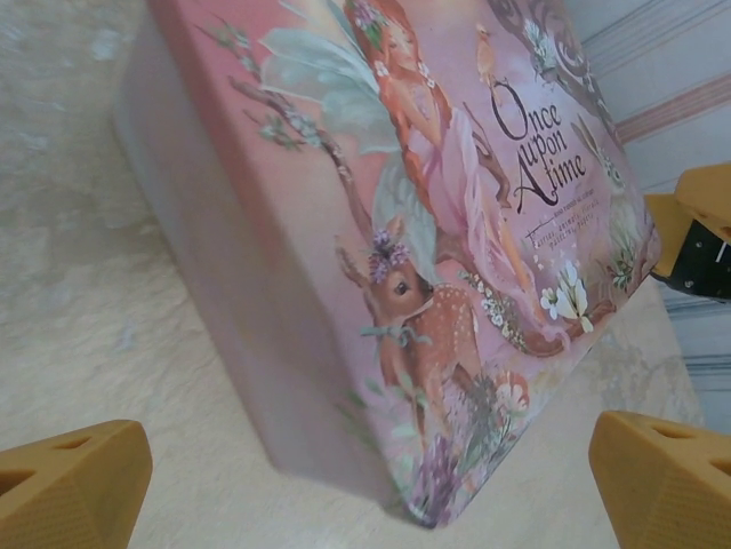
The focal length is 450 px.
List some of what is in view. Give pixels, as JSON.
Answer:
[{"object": "tin box", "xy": [434, 287]}]

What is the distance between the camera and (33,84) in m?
0.162

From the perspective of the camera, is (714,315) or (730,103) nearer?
(730,103)

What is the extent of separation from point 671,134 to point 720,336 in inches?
9.47

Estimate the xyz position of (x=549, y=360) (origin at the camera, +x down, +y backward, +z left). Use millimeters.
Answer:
(31, -159, -67)

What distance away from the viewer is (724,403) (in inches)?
20.84

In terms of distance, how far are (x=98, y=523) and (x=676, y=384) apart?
0.543 meters

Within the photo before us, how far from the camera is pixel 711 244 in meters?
0.248

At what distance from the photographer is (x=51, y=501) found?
0.067 meters

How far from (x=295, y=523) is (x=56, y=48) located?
0.209 metres

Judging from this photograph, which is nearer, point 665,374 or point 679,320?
point 665,374

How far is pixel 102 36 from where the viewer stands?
18.0cm

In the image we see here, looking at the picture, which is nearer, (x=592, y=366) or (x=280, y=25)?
(x=280, y=25)

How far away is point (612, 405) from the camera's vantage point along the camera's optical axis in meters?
0.372

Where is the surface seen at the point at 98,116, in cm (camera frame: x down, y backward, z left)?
(-6.1, -17.2, 10.2)

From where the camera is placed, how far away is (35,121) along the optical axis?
0.523 ft

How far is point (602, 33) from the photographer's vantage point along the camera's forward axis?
0.519 meters

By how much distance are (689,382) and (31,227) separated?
1.952 ft
